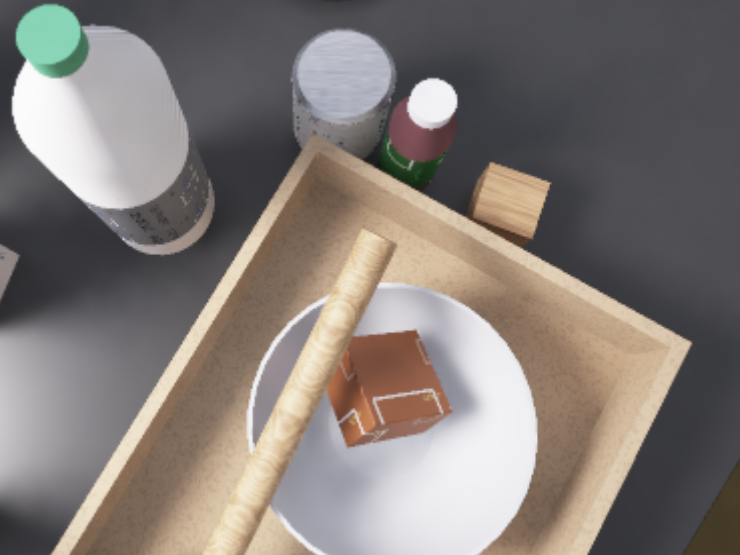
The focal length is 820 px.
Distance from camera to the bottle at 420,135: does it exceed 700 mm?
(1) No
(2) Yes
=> (1) No
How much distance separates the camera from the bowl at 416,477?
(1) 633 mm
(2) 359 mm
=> (1) 633 mm
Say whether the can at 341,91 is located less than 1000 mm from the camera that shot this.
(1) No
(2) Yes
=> (2) Yes
